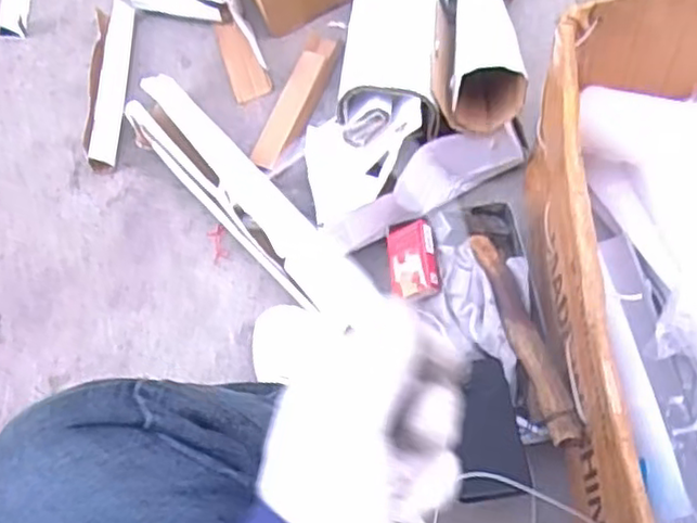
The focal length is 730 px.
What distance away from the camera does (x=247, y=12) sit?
104.9cm

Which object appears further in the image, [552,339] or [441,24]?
[441,24]

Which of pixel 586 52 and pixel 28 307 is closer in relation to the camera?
pixel 586 52

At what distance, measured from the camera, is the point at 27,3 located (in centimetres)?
107.8

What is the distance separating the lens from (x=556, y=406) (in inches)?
28.24

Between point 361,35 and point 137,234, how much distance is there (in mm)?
394

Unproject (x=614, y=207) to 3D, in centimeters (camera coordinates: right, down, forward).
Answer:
(27.6, -5.6, 76.1)

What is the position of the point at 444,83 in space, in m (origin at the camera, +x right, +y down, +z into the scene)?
(0.112, -0.207, 0.852)

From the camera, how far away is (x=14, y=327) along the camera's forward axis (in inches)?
37.89

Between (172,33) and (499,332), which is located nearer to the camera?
(499,332)

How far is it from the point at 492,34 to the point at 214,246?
0.435 m

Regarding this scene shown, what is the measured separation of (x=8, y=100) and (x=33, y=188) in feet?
0.476

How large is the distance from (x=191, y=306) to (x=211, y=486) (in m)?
0.578

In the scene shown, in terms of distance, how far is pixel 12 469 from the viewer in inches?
14.39

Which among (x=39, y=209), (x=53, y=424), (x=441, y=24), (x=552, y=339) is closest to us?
(x=53, y=424)

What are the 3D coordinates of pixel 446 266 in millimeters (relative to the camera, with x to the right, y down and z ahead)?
(107, 5, 803)

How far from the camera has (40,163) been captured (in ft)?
3.421

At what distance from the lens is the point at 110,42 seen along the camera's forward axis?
1.017 meters

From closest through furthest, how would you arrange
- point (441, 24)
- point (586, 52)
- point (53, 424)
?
1. point (53, 424)
2. point (586, 52)
3. point (441, 24)

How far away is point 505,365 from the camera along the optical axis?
2.593 ft

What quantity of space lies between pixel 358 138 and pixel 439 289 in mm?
204

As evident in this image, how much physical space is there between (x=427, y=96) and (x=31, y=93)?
604 millimetres

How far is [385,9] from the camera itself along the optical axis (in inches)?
36.65
